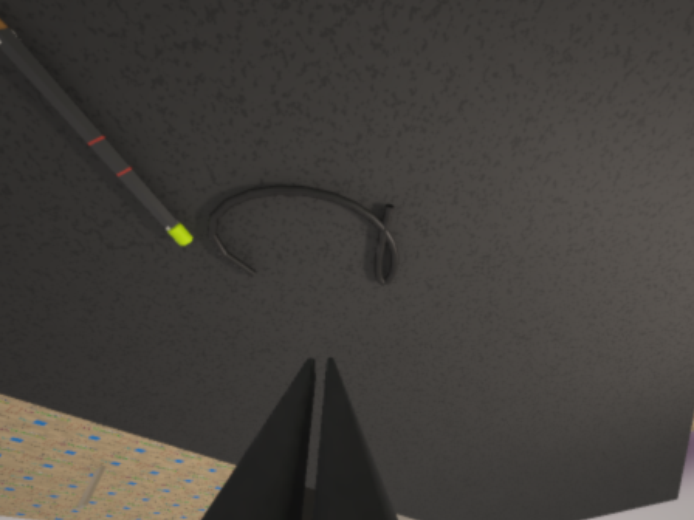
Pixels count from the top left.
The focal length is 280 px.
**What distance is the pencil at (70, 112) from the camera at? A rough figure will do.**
124 millimetres

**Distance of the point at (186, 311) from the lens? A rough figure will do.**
213 millimetres

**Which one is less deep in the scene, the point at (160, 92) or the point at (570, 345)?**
the point at (160, 92)

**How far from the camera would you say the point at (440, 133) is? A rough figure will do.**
155 millimetres

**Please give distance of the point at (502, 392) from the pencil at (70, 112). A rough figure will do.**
441 millimetres

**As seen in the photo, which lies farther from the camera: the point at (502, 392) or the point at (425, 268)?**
the point at (502, 392)

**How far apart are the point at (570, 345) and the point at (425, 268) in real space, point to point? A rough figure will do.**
207 millimetres

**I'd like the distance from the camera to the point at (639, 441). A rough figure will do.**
497 millimetres

